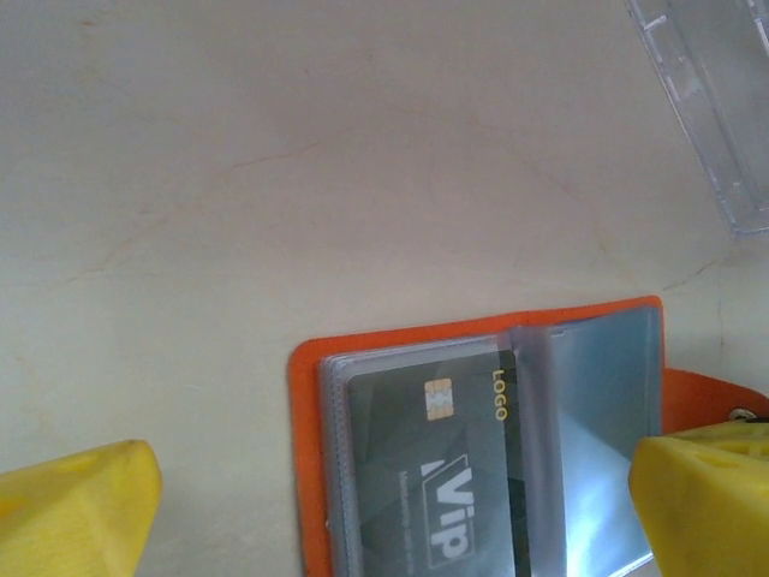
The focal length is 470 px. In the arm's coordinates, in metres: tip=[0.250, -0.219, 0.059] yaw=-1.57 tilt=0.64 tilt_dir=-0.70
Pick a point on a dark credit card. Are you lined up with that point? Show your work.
Dark credit card: pixel (445, 474)
Spot straight below the gripper: (336, 423)
Offset right in the picture ≈ 0.032 m
Offset up in the picture ≈ -0.018 m
Picture right, in the arm's axes = (cos(yaw), sin(yaw)) = (cos(-1.57), sin(-1.57)) = (0.001, -1.000)
Picture up, in the arm's axes = (-sin(yaw), cos(yaw)) = (1.000, 0.001)
Move = offset right × picture right + offset up × picture up = 0.032 × (0.001, -1.000) + (-0.018) × (1.000, 0.001) = (-0.018, -0.032) m
Target = tip + move = (0.250, -0.219) + (-0.018, -0.032) = (0.232, -0.251) m
Distance to move = √((-0.018)² + (-0.032)²) = 0.037 m
Lined up (within 0.02 m)? 0.037 ≥ 0.02, so no
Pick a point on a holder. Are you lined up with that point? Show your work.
Holder: pixel (306, 458)
Spot straight below the gripper: (336, 423)
Offset right in the picture ≈ -0.006 m
Offset up in the picture ≈ -0.011 m
Picture right, in the arm's axes = (cos(yaw), sin(yaw)) = (cos(-1.57), sin(-1.57)) = (0.001, -1.000)
Picture up, in the arm's axes = (-sin(yaw), cos(yaw)) = (1.000, 0.001)
Move = offset right × picture right + offset up × picture up = -0.006 × (0.001, -1.000) + (-0.011) × (1.000, 0.001) = (-0.011, 0.006) m
Target = tip + move = (0.250, -0.219) + (-0.011, 0.006) = (0.239, -0.213) m
Distance to move = √((-0.011)² + 0.006²) = 0.013 m
Lined up (within 0.02 m)? 0.013 < 0.02, so yes
